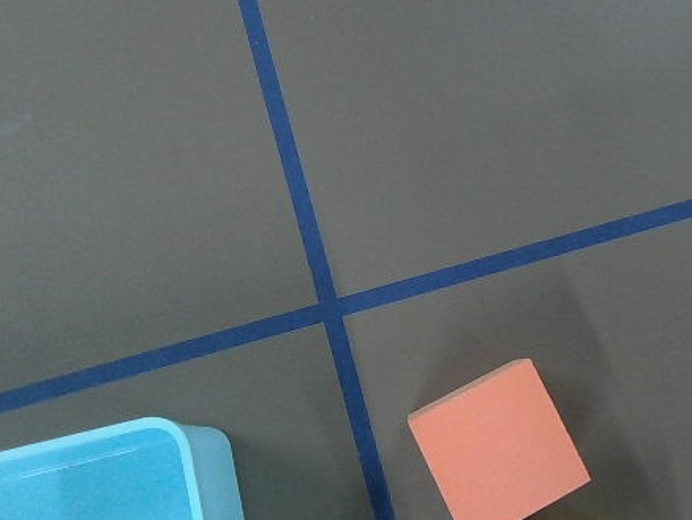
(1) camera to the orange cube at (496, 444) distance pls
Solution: The camera is 32.8 centimeters from the orange cube at (496, 444).
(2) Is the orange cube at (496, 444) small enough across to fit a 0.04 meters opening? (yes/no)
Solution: No.
